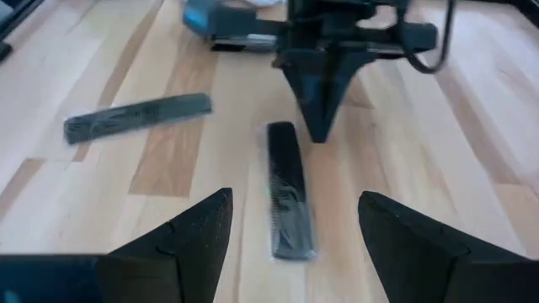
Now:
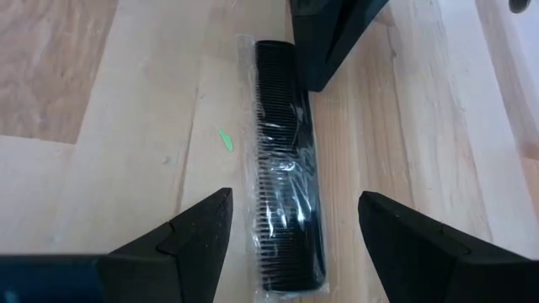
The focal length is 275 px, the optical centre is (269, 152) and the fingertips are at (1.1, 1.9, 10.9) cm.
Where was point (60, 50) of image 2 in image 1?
[179, 152]
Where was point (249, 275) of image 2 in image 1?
[266, 250]
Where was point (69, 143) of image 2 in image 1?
[185, 197]
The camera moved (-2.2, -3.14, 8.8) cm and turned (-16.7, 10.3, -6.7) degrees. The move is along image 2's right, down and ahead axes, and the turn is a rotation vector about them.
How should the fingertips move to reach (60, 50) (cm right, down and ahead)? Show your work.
In image 1: (179, 152)
Lens distortion: small
Corrected for the turn = (179, 152) rotated by (16.7, -10.3, 6.7) degrees = (119, 50)
Disparity in x = 119 - 60 = 59 px
Pixels from centre = 119 - 269 = -150 px
Depth = (focal length * move right - pixels from centre * move ahead) / disparity = (275 * (-2.2) - (-150) * 8.8) / 59 = (-605 - (-1320)) / 59 = 715 / 59 = 12.1 cm
Right of the camera ≈ -9.3 cm
Down from the camera ≈ -4.6 cm
Offset = (right, down, depth) - fingertips = (-9.3, -4.6, 12.1) - (1.1, 1.9, 10.9) = (-10.4, -6.5, 1.2) cm
Between the fingers? no
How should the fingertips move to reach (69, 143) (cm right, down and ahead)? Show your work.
In image 1: (185, 197)
Lens distortion: small
Corrected for the turn = (185, 197) rotated by (16.7, -10.3, 6.7) degrees = (127, 103)
Disparity in x = 127 - 69 = 58 px
Pixels from centre = 127 - 269 = -142 px
Depth = (focal length * move right - pixels from centre * move ahead) / disparity = (275 * (-2.2) - (-142) * 8.8) / 58 = (-605 - (-1249.6)) / 58 = 644.6 / 58 = 11.1 cm
Right of the camera = (x - centre x) * depth / focal length = (69 - 269) * 11.1 / 275 = -8.1 cm
Down from the camera = (y - centre y) * depth / focal length = (143 - 152) * 11.1 / 275 = -0.4 cm
Offset = (right, down, depth) - fingertips = (-8.1, -0.4, 11.1) - (1.1, 1.9, 10.9) = (-9.2, -2.3, 0.2) cm
Between the fingers? no
